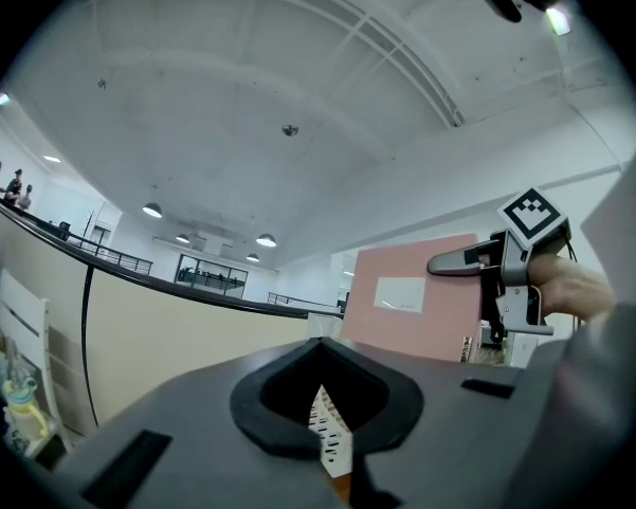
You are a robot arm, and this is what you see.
[INFO] the point at (248, 217) or the folder @ (416, 301) farther away: point at (248, 217)
[INFO] depth of the point at (284, 220) (m): 5.2
[INFO] depth to the point at (384, 126) (m): 2.0
[INFO] the point at (213, 333) distance from lens (m): 0.5
[INFO] range to the point at (431, 218) (m): 1.7
[INFO] the point at (366, 241) distance from lens (m): 2.7
[INFO] depth at the point at (205, 165) (m): 3.1
[INFO] Distance (the folder @ (416, 301), the point at (248, 217)) (m): 5.8
